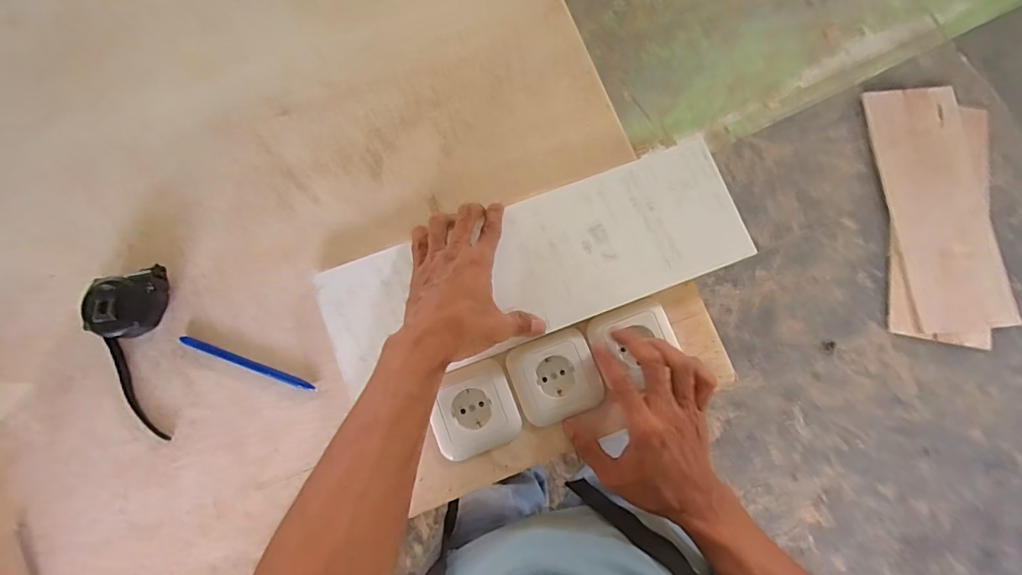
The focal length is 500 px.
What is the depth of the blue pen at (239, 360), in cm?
48.0
